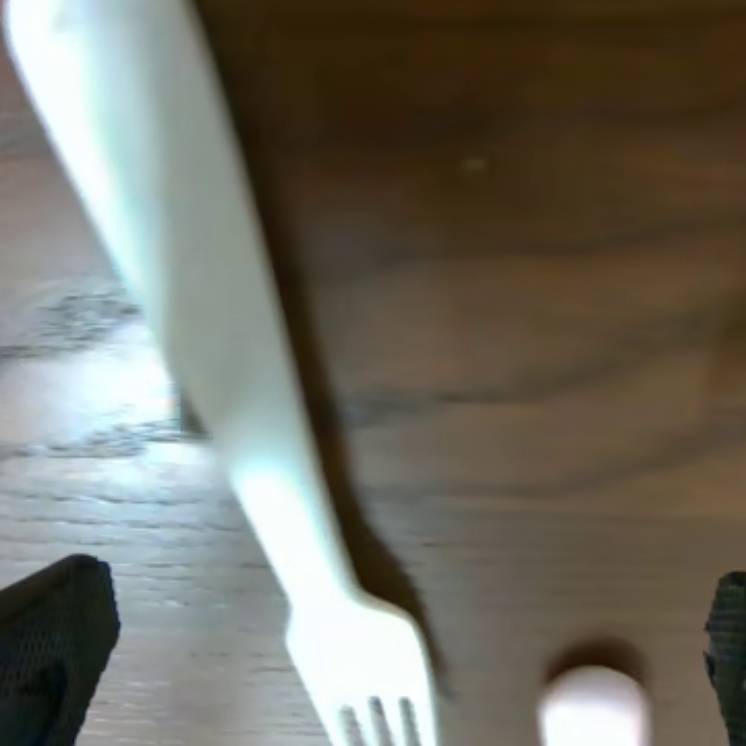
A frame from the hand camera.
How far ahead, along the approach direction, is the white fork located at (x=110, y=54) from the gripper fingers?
0.8 in.
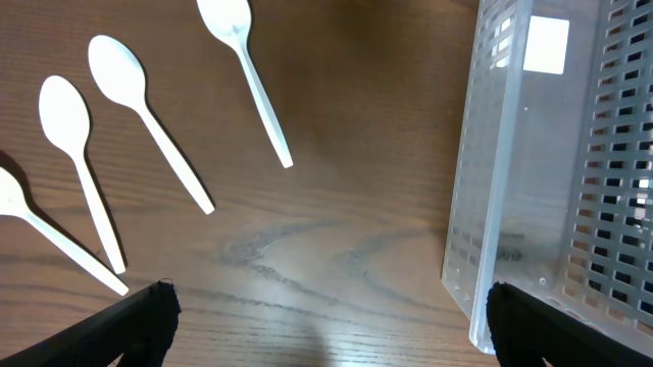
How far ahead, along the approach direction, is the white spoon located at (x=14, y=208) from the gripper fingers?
6.2 in.
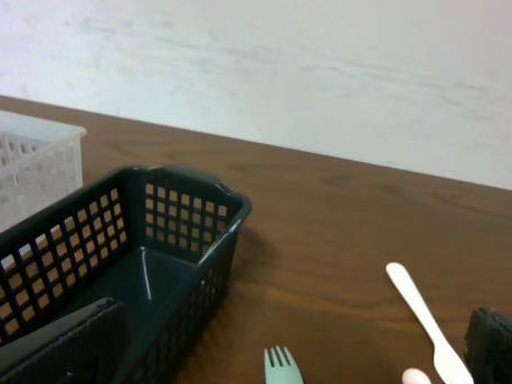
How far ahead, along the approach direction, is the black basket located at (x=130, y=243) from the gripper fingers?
8.6 in.
